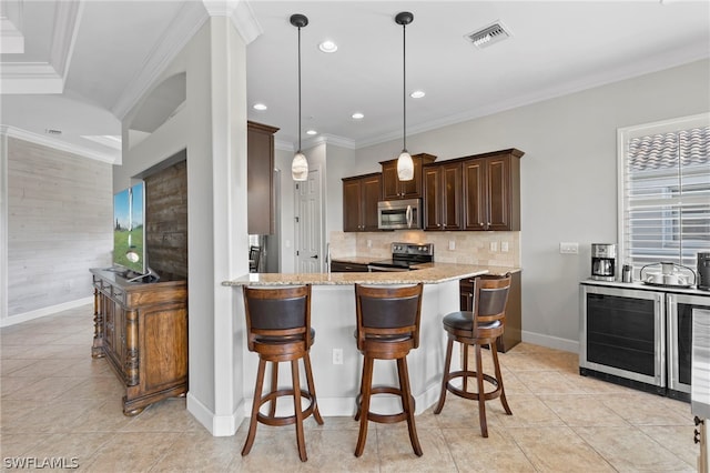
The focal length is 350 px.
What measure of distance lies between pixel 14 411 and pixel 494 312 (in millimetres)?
3729

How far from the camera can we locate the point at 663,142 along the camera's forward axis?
11.0 feet

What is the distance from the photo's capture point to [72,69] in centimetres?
337

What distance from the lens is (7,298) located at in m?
5.17

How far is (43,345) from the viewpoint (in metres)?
4.27

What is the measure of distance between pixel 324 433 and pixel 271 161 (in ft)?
7.37

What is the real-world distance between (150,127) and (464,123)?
4037mm

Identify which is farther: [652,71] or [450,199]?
[450,199]

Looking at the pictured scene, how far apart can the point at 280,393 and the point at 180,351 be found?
100 cm

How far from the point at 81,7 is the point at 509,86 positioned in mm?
3975

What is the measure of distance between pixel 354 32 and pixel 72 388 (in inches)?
155

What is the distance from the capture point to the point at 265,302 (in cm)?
210

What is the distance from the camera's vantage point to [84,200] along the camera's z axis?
6391 mm

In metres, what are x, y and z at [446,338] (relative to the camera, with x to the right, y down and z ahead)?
(0.78, 0.86, 2.96)

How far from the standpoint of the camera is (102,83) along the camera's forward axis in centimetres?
369

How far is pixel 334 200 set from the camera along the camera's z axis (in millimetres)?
6039

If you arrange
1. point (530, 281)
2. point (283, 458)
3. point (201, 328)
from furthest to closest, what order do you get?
point (530, 281), point (201, 328), point (283, 458)

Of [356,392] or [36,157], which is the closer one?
[356,392]

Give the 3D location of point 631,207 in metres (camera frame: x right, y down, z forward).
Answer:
(2.82, -0.30, 3.55)

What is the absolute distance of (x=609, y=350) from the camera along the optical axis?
10.4 feet

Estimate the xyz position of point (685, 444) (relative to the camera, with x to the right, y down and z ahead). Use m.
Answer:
(2.12, 1.33, 2.23)

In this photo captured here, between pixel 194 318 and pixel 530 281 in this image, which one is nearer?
pixel 194 318

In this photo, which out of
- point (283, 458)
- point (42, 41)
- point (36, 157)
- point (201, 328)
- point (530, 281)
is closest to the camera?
point (283, 458)
